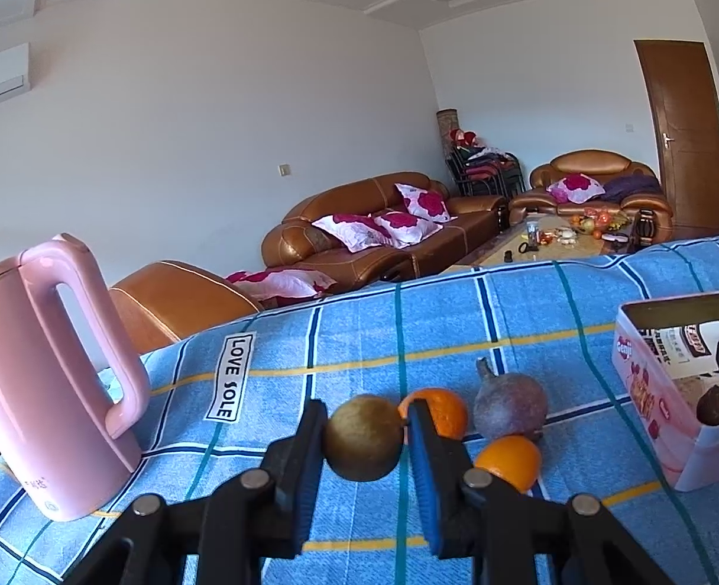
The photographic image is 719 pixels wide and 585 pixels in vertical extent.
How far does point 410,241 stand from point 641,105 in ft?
10.168

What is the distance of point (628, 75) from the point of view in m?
2.490

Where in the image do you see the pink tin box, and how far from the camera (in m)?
[654,388], 0.158 m

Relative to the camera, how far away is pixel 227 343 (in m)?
0.339

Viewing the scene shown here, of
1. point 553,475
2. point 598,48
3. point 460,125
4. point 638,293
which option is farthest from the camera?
point 460,125

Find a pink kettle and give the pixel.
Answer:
(39, 376)

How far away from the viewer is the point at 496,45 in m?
3.274

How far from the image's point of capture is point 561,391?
228 mm

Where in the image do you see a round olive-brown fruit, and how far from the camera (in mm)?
[365, 438], 97 mm

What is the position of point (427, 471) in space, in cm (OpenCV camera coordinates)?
(1.7, 4.4, 8.0)

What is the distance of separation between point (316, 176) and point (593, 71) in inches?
125.62

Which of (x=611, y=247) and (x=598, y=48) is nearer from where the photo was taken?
(x=611, y=247)

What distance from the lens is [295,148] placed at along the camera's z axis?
2.634 metres

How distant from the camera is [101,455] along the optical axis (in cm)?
22.1

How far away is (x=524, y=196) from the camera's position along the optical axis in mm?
3017

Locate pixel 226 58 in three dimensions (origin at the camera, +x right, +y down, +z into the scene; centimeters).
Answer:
(-97.4, -174.2, 213.6)

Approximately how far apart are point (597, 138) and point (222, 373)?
13.691 ft

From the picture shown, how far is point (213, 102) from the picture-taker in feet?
6.929

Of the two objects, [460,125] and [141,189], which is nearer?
[141,189]

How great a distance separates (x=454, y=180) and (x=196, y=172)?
281.9cm
